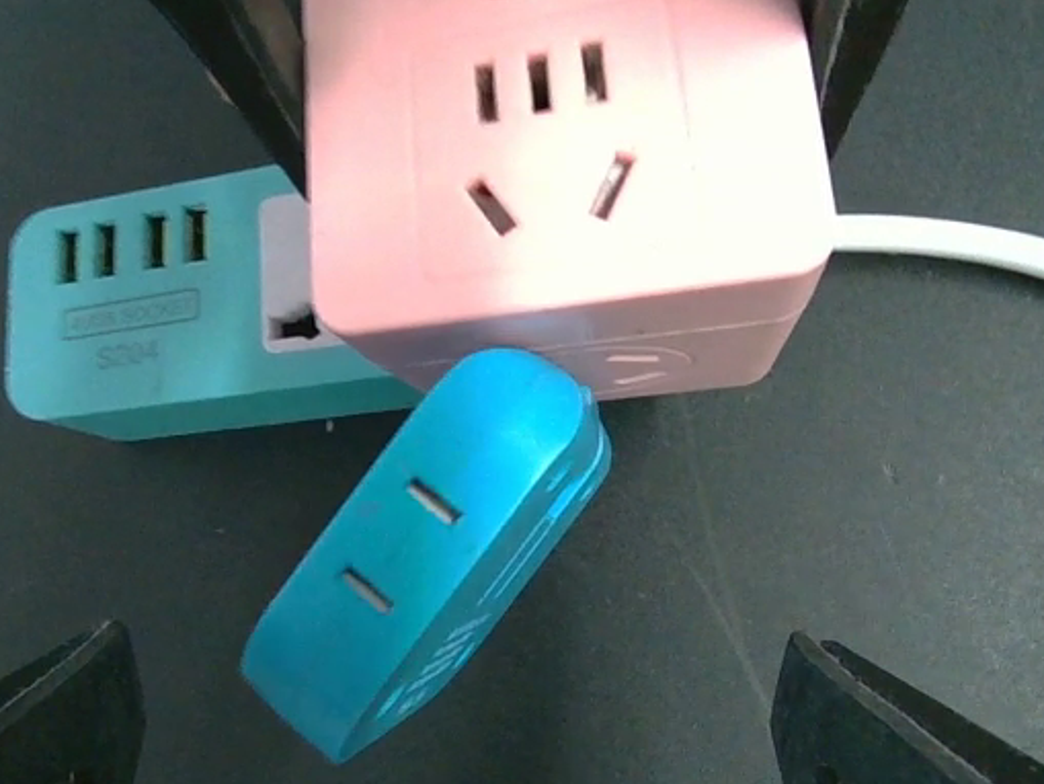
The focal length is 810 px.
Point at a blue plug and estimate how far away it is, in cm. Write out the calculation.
Position in the image: (476, 489)
Opposite edges: (295, 727), (565, 372)
Size in pixels = √((565 - 295)² + (727 - 372)²) = 446 px
Actual size ≈ 5.2 cm
Depth = focal length · actual size / size in pixels = 810 · 5.2 / 446 = 9.4 cm
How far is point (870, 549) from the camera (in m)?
0.16
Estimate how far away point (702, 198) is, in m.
0.09
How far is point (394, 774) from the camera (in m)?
0.17
